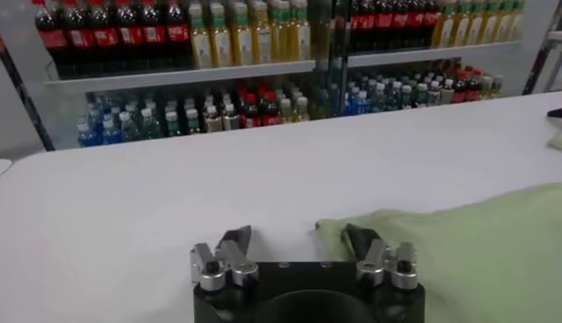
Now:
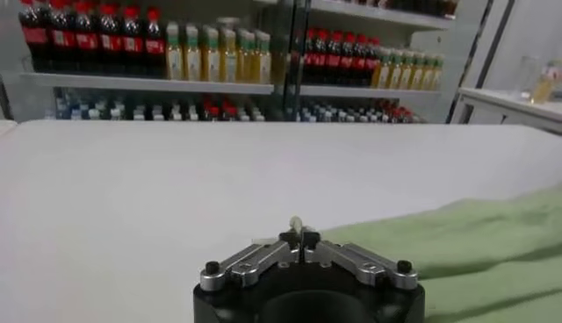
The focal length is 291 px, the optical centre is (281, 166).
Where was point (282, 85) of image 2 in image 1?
[326, 59]
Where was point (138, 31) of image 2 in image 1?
[158, 17]
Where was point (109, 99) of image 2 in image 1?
[139, 98]
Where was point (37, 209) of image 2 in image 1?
out of view
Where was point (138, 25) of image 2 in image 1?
[157, 11]
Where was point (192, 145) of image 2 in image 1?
[235, 174]
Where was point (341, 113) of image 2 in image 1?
[395, 83]
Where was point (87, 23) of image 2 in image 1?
[103, 16]
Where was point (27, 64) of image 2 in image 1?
[51, 71]
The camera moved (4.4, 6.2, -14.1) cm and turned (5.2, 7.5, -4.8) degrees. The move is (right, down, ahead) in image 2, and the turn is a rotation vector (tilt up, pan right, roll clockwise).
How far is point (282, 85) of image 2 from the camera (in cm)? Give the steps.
Same point in image 1: (326, 59)
Lens distortion: small
Corrected for the turn = (326, 59) rotated by (-5.2, -7.5, 4.8) degrees = (294, 92)
Shift in x = 294 - 282 = 12 px
Pixels from centre = 294 - 281 = 13 px
Depth = (focal length * move right - pixels from centre * move ahead) / shift = (291 * 4.4 - 13 * (-14.1)) / 12 = (1280.4 - (-183.3)) / 12 = 1463.7 / 12 = 122.0 cm
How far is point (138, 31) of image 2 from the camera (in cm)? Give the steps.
Same point in image 1: (158, 17)
Lens distortion: small
Corrected for the turn = (158, 17) rotated by (-5.2, -7.5, 4.8) degrees = (129, 30)
Shift in x = 129 - 138 = -9 px, too small to triangulate
Estimated depth: about 102.8 cm
